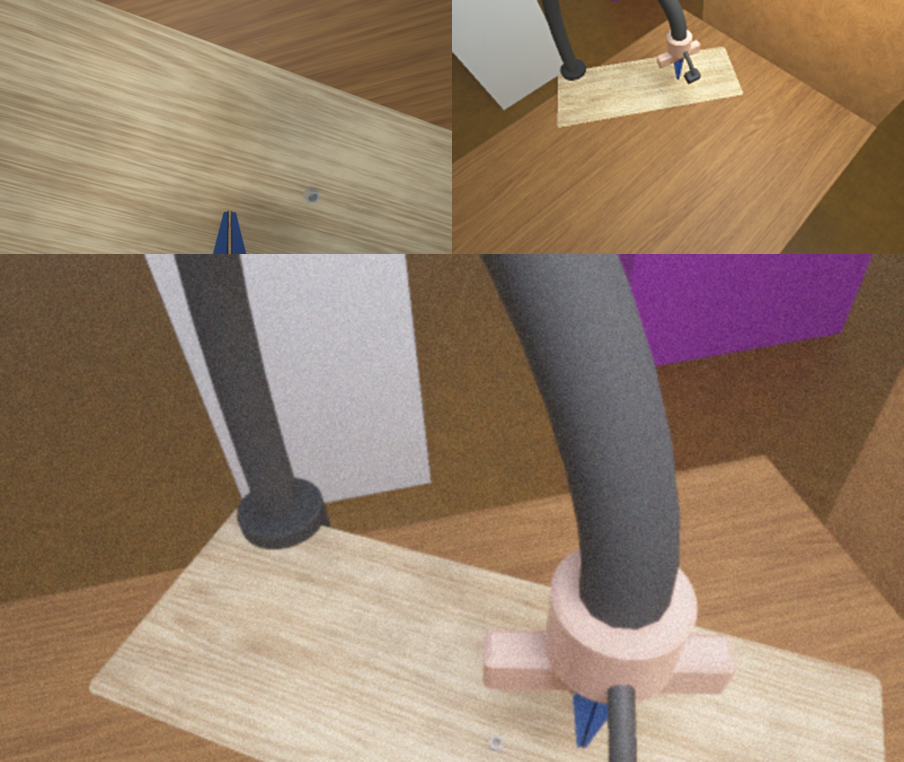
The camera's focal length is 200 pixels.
the nut at 311,197 compared to the spot at pixel 271,95, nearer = the spot at pixel 271,95
closer: the spot at pixel 116,223 or the spot at pixel 369,52 = the spot at pixel 369,52
measured depth of the spot at pixel 317,72 = 119 mm
